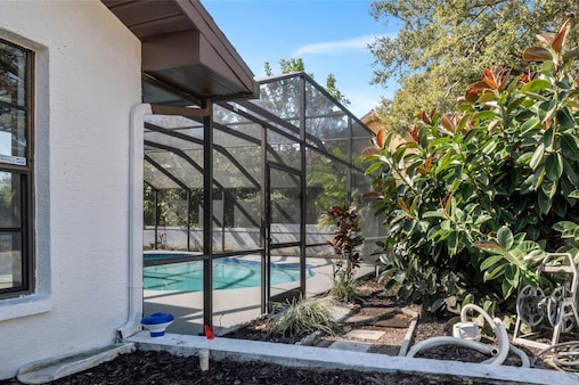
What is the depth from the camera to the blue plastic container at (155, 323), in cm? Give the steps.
Edges: (141, 320), (174, 320)
Actual span across the line of sight ≈ 25.1 cm
Span in pixels = 174 − 141 = 33 px
Focal length ≈ 400 px
Depth = focal length × actual span ÷ span in pixels = 400 × 25.1 ÷ 33 = 304.2 cm
